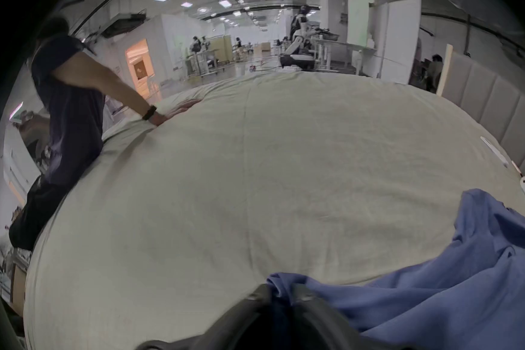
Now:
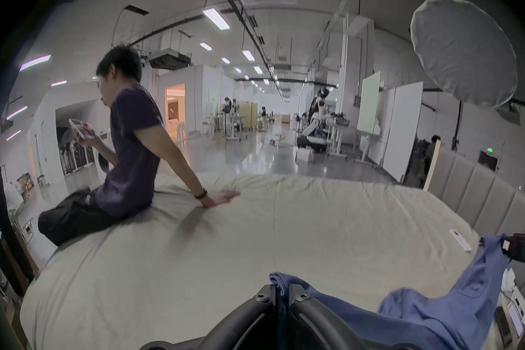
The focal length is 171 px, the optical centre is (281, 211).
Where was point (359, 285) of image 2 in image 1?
[412, 185]
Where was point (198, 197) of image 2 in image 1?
[146, 117]
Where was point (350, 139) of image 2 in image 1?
[340, 56]
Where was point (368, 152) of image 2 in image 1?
[362, 68]
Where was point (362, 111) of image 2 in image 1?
[351, 27]
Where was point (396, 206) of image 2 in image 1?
[415, 100]
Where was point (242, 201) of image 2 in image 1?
[202, 103]
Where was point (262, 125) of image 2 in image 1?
[239, 57]
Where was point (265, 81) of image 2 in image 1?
[236, 13]
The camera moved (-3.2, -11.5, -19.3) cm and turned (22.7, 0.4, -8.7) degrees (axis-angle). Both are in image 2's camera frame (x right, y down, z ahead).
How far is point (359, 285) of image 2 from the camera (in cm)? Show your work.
Match in image 1: (412, 185)
Lens distortion: too large to triangulate
Estimated depth ≈ 34.9 cm
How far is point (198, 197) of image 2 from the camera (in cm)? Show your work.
Match in image 1: (146, 117)
Lens distortion: too large to triangulate
Estimated depth ≈ 61.1 cm
